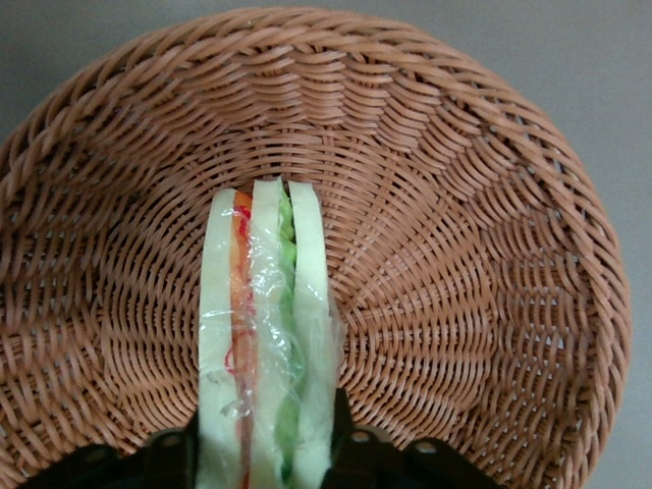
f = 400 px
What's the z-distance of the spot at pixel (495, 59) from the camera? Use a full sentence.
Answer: The spot at pixel (495, 59) has a depth from the camera of 200 mm.
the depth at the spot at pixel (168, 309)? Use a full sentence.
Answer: The camera sees the spot at pixel (168, 309) at a depth of 208 mm.
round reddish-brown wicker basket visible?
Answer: yes
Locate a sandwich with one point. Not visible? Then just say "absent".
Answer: (268, 326)
